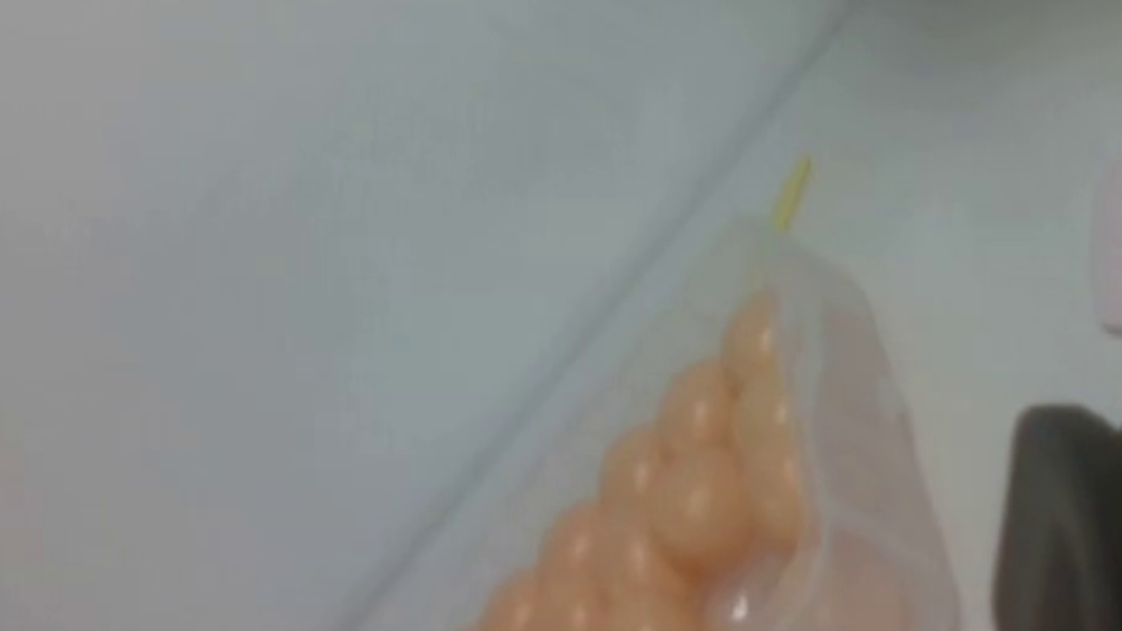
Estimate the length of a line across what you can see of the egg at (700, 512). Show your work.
True size ≈ 4.4 cm
Edges: (700, 448), (700, 569)
Size in pixels = 569 − 448 = 121 px
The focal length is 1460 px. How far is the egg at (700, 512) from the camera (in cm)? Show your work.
Depth = focal length × true size ÷ size in pixels = 1460 × 4.4 ÷ 121 = 53.1 cm
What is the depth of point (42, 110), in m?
0.69
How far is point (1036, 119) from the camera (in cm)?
52.1
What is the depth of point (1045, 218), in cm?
48.6
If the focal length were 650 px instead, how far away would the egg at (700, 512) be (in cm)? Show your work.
Depth = focal length × true size ÷ size in pixels = 650 × 4.4 ÷ 121 = 23.6 cm
